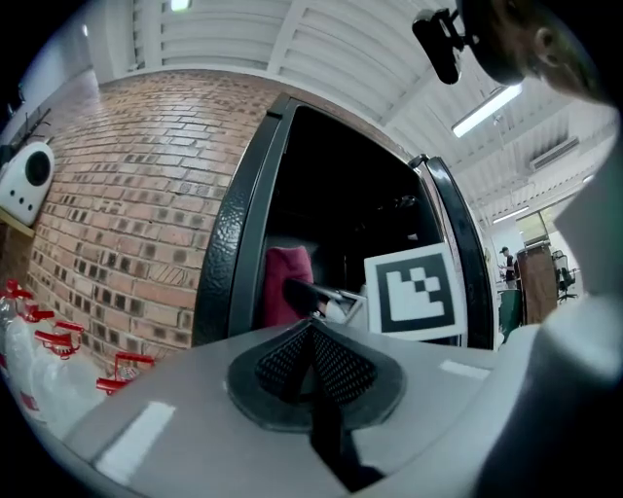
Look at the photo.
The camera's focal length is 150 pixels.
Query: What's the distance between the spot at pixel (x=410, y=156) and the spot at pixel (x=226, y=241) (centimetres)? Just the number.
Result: 223.1
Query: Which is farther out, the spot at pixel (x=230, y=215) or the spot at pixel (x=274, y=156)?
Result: spot at pixel (x=274, y=156)
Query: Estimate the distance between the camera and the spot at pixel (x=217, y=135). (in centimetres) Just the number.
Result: 50.8
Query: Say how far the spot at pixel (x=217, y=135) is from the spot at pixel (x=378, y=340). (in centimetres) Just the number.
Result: 86.4
